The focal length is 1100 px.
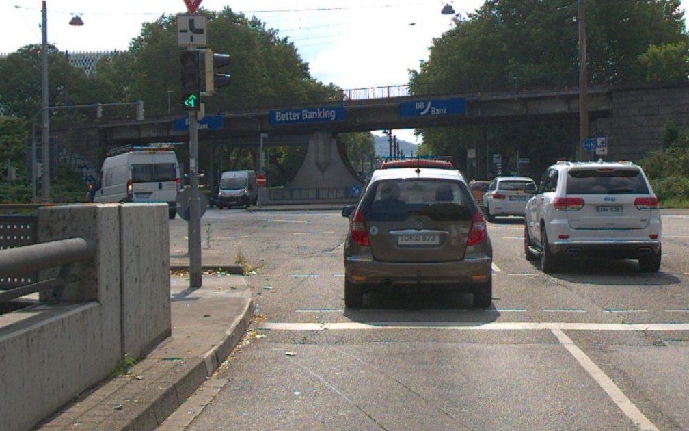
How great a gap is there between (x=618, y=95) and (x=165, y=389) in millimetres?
57711

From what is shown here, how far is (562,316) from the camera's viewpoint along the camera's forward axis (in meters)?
11.4

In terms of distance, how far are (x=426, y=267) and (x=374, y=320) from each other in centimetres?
191

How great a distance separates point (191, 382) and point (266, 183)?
67.2 m

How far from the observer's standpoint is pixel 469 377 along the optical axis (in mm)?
8176

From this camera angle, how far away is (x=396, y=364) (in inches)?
339

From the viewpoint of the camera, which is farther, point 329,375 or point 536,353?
point 536,353

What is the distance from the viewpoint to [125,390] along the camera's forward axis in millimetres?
6925

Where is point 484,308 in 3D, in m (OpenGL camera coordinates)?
(1.54, -0.97, -12.04)

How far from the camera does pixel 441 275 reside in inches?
518

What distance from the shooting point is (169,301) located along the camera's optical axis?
918 cm

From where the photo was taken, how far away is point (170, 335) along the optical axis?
8965 millimetres

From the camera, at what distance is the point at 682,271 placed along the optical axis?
1651cm

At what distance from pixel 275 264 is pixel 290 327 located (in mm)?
8157

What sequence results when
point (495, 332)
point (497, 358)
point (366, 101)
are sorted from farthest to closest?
point (366, 101) > point (495, 332) > point (497, 358)

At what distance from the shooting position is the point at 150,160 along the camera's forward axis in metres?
42.1

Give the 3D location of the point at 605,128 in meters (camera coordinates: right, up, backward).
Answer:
(15.09, 4.79, -62.87)

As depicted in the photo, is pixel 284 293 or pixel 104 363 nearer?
pixel 104 363

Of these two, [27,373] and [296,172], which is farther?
[296,172]

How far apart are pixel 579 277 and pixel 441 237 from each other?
144 inches

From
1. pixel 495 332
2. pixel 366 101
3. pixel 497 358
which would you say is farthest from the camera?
pixel 366 101

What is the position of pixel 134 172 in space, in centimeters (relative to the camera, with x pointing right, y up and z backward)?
(-783, 154, -4209)

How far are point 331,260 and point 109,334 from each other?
12.2 m
